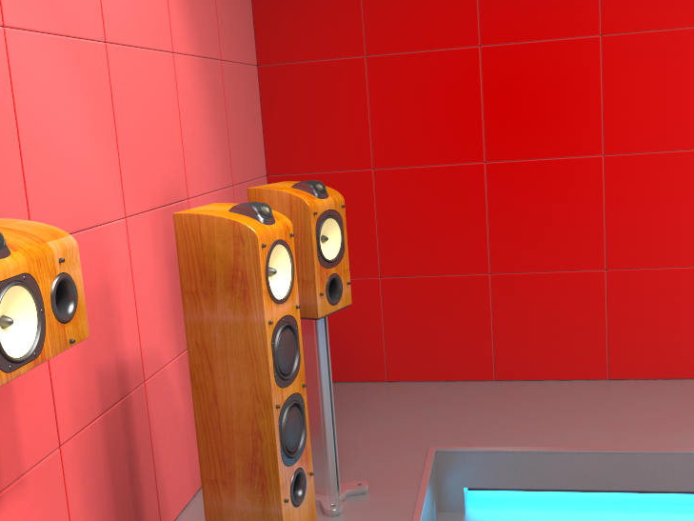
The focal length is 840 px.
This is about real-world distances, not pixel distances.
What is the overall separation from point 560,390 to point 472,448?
75cm

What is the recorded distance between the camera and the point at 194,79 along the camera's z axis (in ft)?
9.99

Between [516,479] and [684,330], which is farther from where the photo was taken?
[684,330]

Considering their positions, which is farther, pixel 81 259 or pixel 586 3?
pixel 586 3

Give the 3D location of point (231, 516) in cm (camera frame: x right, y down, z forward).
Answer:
(-30, 66, 219)

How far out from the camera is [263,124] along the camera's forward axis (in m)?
3.87

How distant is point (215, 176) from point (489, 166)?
1.24m

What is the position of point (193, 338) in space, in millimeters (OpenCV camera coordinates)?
(-387, 197, 2126)

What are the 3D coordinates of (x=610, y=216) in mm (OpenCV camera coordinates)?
(1140, -190, 3660)

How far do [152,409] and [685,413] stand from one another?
2.07 metres

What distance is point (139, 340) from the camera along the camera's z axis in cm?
252

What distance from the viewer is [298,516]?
2.22m

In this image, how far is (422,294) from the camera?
387 cm

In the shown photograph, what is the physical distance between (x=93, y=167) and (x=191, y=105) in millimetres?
799

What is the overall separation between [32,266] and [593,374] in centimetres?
285

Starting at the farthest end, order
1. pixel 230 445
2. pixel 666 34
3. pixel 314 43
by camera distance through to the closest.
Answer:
pixel 314 43, pixel 666 34, pixel 230 445

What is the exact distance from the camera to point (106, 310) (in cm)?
232

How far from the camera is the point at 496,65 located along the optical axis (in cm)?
363

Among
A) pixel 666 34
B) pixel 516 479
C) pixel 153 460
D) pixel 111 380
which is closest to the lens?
pixel 111 380

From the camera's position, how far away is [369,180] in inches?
151

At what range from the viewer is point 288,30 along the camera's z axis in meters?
3.77

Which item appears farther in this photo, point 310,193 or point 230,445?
point 310,193

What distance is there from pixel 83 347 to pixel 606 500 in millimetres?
2061
